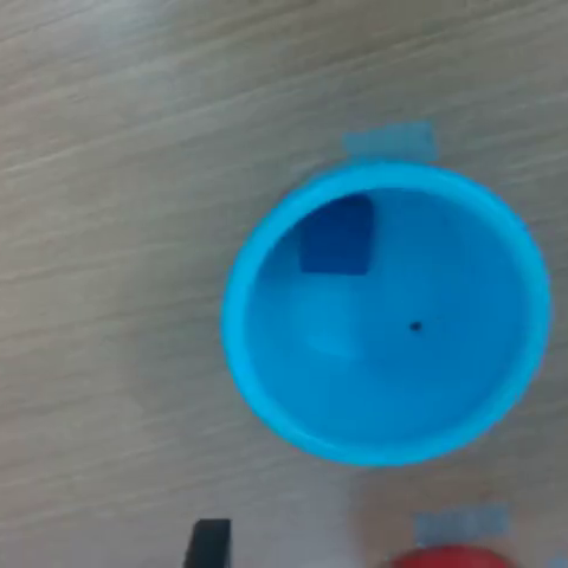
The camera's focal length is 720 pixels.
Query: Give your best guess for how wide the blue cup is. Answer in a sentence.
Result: The width of the blue cup is 10.2 cm.
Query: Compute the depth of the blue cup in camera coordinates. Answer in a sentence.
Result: The range from the camera to the blue cup is 29.5 cm.
